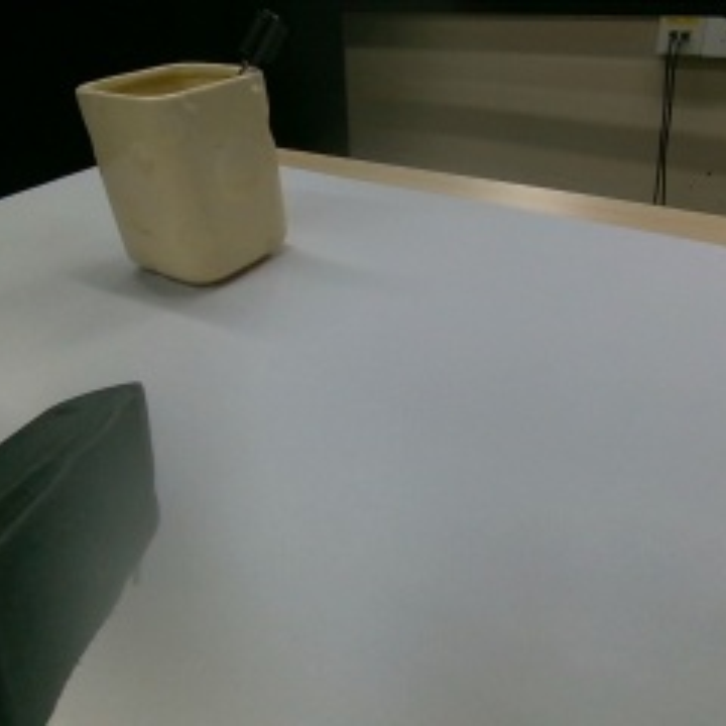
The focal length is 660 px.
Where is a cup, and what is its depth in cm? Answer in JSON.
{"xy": [186, 167], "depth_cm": 34.4}
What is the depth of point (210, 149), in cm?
34.9
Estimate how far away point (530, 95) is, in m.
1.468
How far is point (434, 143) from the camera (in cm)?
165.2
